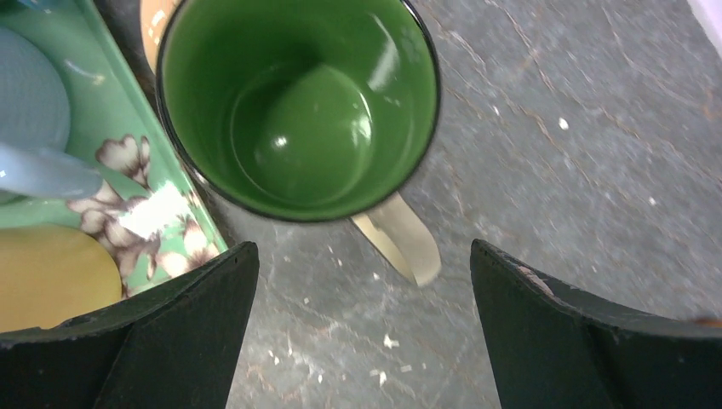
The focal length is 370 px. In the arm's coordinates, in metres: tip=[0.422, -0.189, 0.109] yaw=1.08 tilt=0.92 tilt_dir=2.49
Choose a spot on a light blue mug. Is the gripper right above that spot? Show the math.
Light blue mug: pixel (41, 172)
Where the gripper would land: (333, 237)
Error right in the picture ≈ -0.129 m
Error up in the picture ≈ 0.033 m
Picture right, in the arm's axes = (cos(yaw), sin(yaw)) = (cos(1.08), sin(1.08)) = (0.471, 0.882)
Picture up, in the arm's axes = (-sin(yaw), cos(yaw)) = (-0.882, 0.471)
Move = error right × picture right + error up × picture up = -0.129 × (0.471, 0.882) + 0.033 × (-0.882, 0.471) = (-0.090, -0.098) m
Target = tip + move = (0.422, -0.189) + (-0.090, -0.098) = (0.332, -0.287) m
Length of the move = √((-0.090)² + (-0.098)²) = 0.133 m
Lined up (within 0.02 m)? 0.133 ≥ 0.02, so no
